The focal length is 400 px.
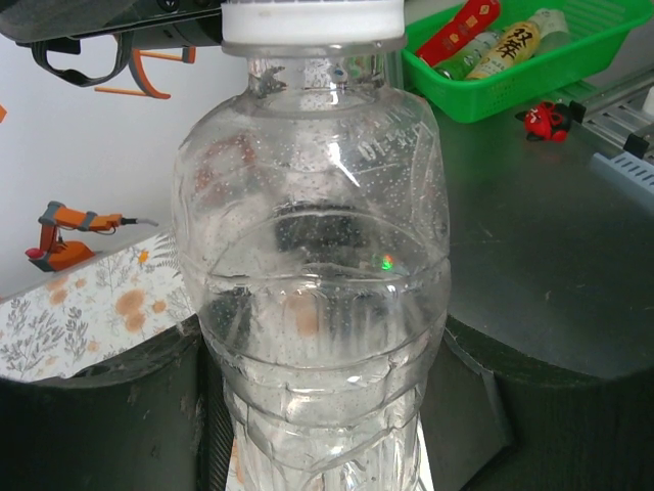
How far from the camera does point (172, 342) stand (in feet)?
0.30

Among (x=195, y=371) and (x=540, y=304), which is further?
(x=540, y=304)

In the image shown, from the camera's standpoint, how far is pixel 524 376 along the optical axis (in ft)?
0.23

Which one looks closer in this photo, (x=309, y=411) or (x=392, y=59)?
(x=309, y=411)

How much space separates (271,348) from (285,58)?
2.14 inches

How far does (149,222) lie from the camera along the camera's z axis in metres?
0.75

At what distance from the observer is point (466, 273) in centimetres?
51.5

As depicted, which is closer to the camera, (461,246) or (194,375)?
(194,375)

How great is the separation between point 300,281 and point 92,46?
615mm

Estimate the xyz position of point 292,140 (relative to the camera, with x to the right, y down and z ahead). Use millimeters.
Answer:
(-6, -20, 74)

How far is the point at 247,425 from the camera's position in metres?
0.09

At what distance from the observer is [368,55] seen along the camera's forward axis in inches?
2.92

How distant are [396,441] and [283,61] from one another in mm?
83

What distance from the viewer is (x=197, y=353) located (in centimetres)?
9.2

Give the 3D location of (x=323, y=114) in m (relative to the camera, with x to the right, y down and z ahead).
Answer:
(0.000, -0.025, 0.075)

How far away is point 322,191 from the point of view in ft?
0.24

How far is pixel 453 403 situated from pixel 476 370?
0.01m
